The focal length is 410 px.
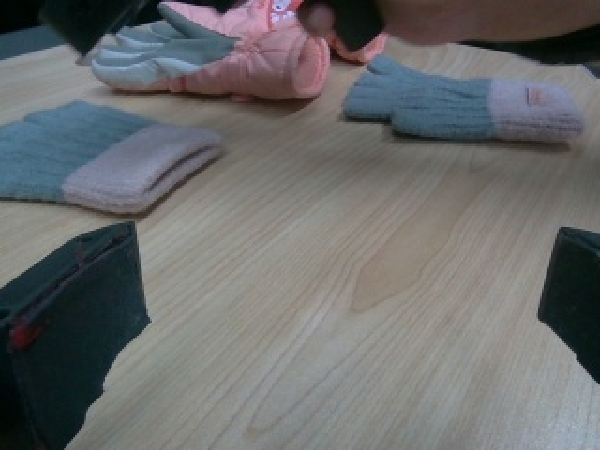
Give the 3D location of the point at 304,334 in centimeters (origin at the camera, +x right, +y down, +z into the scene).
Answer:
(0.2, 4.1, 15.2)

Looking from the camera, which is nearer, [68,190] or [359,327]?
[359,327]

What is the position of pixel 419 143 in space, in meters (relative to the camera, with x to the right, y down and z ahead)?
(0.078, -0.053, 0.265)

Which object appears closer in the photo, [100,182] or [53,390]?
[53,390]

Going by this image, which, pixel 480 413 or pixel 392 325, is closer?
pixel 480 413

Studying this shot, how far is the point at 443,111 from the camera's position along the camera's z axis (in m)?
0.277

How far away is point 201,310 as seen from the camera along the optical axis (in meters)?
0.162

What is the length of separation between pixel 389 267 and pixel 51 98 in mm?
323

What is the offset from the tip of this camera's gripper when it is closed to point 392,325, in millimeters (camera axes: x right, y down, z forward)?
(25, 30, 40)

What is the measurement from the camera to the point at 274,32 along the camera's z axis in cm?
30.7

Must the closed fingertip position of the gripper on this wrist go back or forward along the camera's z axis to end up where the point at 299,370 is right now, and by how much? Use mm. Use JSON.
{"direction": "forward", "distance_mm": 27}

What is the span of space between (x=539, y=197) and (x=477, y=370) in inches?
4.75

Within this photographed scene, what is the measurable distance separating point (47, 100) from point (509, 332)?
375mm

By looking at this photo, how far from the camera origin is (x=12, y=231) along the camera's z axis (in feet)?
0.669

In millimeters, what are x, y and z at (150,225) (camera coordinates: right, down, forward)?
(-75, 0, 205)

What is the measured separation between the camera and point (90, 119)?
11.27 inches

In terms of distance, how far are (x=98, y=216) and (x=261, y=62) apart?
159 mm

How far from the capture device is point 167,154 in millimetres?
222

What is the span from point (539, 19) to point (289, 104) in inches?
7.09

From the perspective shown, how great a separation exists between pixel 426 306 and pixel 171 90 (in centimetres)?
27.9

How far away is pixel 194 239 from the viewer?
0.644ft

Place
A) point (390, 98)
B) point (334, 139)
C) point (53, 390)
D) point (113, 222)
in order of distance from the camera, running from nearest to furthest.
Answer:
1. point (53, 390)
2. point (113, 222)
3. point (334, 139)
4. point (390, 98)

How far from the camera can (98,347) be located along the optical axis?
7.6 cm

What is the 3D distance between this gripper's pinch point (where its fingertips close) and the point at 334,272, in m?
0.064

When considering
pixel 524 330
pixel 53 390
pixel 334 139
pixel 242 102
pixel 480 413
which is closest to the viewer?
pixel 53 390

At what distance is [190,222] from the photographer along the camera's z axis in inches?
8.13

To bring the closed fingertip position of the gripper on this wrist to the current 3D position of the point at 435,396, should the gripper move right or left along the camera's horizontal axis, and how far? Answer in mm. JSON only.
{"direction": "right", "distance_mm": 34}
